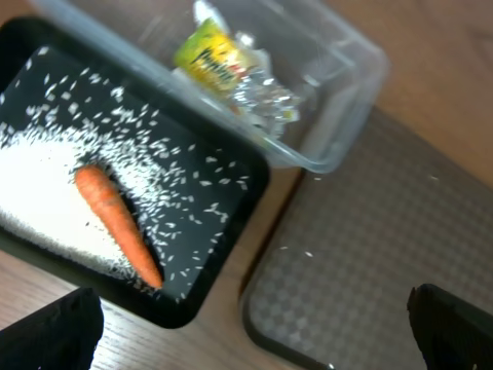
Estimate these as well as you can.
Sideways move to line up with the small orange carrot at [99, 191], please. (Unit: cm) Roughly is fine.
Probably 14 centimeters to the left.
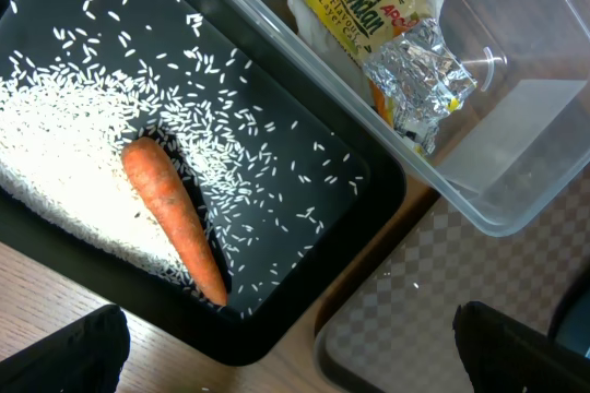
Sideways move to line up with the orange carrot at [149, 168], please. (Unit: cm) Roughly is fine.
Probably 9 centimeters to the left.
